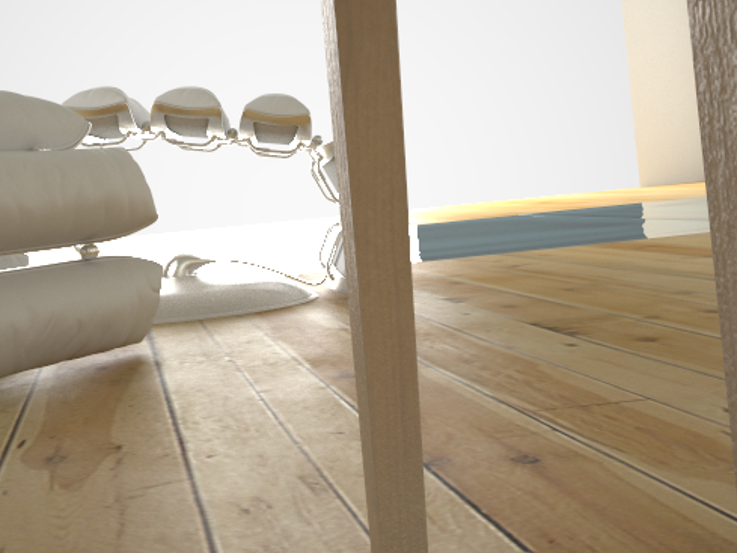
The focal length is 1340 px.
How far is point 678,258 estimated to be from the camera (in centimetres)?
278

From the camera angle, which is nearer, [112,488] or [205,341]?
[112,488]

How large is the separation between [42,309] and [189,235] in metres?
5.68

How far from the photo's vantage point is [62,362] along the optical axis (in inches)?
75.2

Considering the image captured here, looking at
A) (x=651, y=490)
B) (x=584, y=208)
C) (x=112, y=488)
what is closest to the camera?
(x=651, y=490)

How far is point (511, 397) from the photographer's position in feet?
4.28

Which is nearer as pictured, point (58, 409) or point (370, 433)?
point (370, 433)

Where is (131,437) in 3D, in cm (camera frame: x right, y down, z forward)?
(-22, 15, 126)

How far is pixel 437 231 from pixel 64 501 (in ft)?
13.3

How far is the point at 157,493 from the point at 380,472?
0.33m

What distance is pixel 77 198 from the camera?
5.73 feet

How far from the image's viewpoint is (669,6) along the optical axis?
8786mm

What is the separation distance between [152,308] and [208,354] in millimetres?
122

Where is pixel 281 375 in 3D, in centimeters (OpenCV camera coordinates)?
(-10, 12, 158)

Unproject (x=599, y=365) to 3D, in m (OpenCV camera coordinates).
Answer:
(0.24, 0.09, 1.46)

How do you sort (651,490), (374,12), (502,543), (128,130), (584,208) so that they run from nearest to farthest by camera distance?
(374,12)
(502,543)
(651,490)
(128,130)
(584,208)

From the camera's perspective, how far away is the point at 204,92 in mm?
2363

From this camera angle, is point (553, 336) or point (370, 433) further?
point (553, 336)

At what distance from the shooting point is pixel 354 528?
0.87 m

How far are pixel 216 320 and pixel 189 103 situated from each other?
385 mm

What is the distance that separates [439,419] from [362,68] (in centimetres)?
58

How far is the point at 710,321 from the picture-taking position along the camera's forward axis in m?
1.74

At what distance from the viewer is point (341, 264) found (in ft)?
8.19
